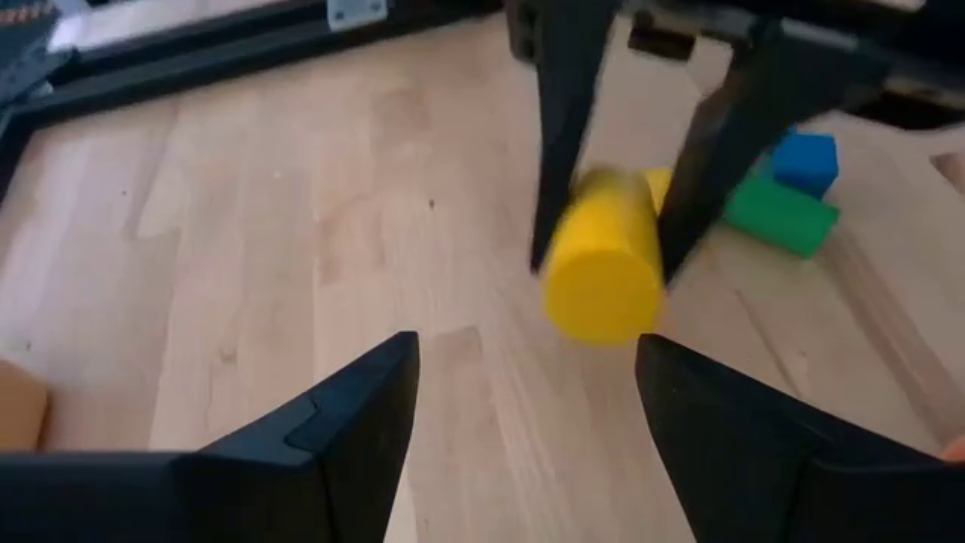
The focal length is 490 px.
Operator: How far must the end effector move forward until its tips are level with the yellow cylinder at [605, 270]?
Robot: Estimated 1.2 cm.
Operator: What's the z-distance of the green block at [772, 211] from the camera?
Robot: 25.4 cm.
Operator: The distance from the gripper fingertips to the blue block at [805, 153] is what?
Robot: Close to 23.6 cm.
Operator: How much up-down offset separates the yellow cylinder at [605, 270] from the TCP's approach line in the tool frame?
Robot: Moving 1.7 cm up aligns it.
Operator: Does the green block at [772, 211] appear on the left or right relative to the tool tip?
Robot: The answer is right.
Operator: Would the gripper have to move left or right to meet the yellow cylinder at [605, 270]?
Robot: Right, as far as I can tell.
